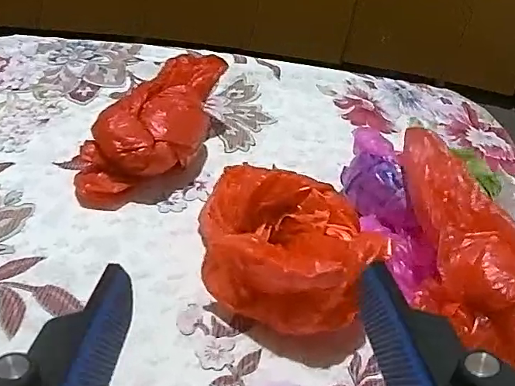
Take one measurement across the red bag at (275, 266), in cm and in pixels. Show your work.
Real size: about 7.3 cm
Opposite edges: (249, 317), (321, 182)
Size in pixels = sqrt((321 - 249)^2 + (317 - 182)^2) = 153 px
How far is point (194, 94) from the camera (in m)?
0.313
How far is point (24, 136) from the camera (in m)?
0.309
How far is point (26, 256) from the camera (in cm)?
22.3
